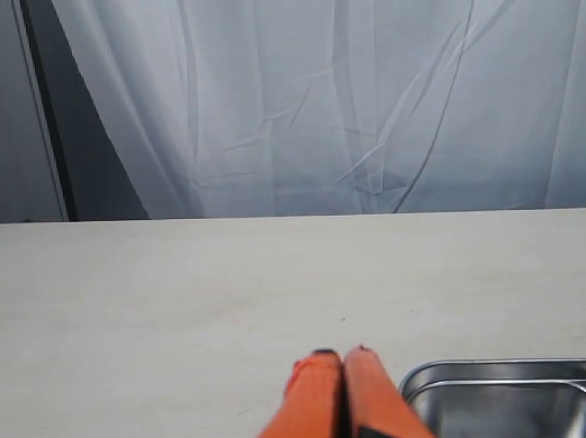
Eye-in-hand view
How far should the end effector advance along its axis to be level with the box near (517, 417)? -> 19.4 cm
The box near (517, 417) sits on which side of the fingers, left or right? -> right
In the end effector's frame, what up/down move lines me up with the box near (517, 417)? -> down by 15.7 cm
